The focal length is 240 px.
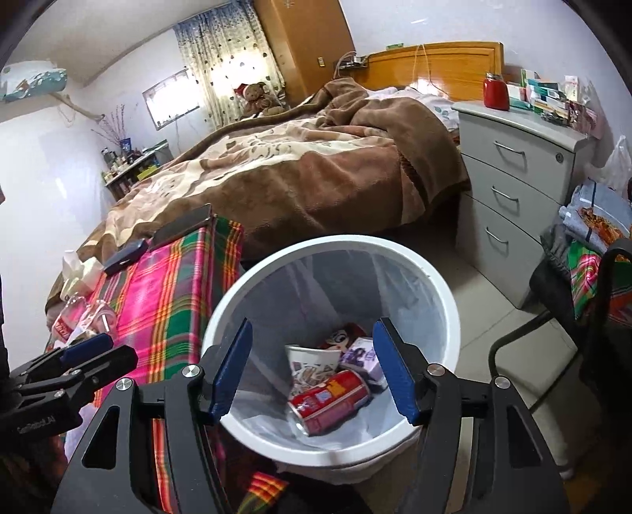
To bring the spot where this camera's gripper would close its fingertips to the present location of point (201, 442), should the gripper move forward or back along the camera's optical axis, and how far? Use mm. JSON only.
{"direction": "back", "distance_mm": 85}

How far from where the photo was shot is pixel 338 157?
25.72 inches

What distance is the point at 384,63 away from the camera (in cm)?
110.3

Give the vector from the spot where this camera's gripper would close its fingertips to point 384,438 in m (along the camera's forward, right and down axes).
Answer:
(-0.009, 0.047, 0.075)

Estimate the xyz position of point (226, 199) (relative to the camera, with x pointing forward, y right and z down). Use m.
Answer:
(0.634, -0.232, -0.178)

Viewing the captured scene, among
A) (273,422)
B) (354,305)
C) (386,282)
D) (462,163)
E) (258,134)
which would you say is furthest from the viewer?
(258,134)

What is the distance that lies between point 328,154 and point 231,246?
39.5cm

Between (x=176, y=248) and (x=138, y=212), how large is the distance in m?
0.75

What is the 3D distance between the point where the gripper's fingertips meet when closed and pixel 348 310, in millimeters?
218

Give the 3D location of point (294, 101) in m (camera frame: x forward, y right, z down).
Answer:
(2.018, -0.152, -1.584)

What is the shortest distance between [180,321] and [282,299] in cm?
13.3

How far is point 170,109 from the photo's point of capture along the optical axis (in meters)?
1.93

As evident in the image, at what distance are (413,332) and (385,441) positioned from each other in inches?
5.82

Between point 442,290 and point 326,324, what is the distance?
7.51 inches

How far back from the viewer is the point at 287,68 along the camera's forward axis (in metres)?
1.66

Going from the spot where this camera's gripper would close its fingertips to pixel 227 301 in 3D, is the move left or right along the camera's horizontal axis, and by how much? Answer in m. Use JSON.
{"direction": "left", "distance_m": 0.091}

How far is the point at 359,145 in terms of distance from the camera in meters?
0.68

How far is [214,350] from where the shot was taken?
0.09 metres

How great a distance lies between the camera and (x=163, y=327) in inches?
10.41

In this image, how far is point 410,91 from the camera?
37.35 inches

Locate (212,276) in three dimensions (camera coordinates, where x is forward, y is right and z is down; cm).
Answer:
(36.9, -15.5, 2.1)

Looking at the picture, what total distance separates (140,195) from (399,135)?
1.40 meters

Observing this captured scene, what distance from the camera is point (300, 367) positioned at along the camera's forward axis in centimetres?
27.4

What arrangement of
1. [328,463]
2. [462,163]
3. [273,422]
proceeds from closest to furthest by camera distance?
[328,463], [273,422], [462,163]

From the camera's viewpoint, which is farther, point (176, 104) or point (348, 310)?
point (176, 104)

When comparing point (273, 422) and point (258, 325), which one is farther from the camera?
point (258, 325)
